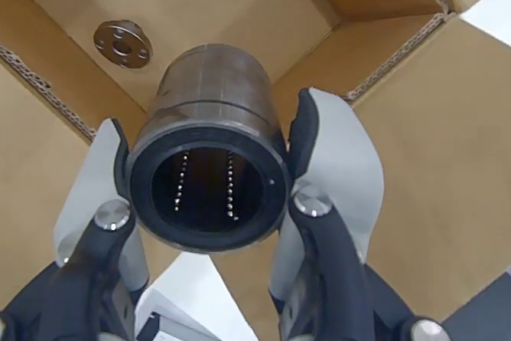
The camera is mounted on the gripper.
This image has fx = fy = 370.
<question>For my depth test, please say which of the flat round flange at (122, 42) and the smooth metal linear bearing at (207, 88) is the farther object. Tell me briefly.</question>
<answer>the flat round flange</answer>
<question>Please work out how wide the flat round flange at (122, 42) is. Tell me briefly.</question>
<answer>roughly 5.4 cm</answer>
